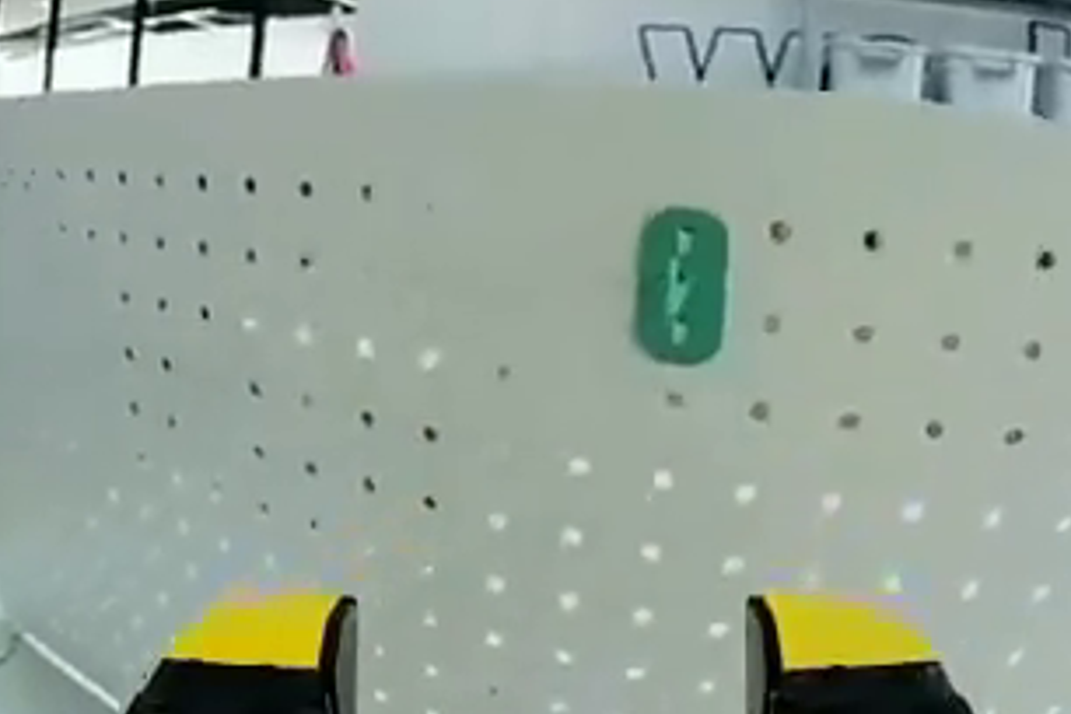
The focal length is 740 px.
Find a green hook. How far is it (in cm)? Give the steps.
Pixel: (680, 285)
Edges: (677, 366), (685, 208)
Apparent span = √((685 − 677)² + (366 − 208)²) = 158 px
Real span ≈ 4.4 cm
Distance from the camera = focal length × real span / apparent span = 740 × 4.4 / 158 = 20.6 cm
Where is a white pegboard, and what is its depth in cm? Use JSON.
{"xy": [960, 547], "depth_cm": 18.5}
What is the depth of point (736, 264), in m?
0.20
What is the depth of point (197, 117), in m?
0.26
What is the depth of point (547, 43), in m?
2.63
